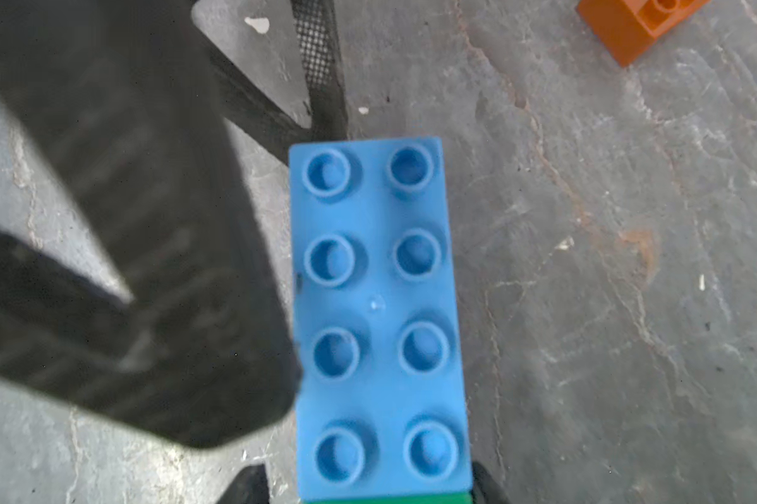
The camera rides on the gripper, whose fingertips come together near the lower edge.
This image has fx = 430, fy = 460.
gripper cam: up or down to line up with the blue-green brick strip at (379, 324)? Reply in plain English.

Up from the camera's view.

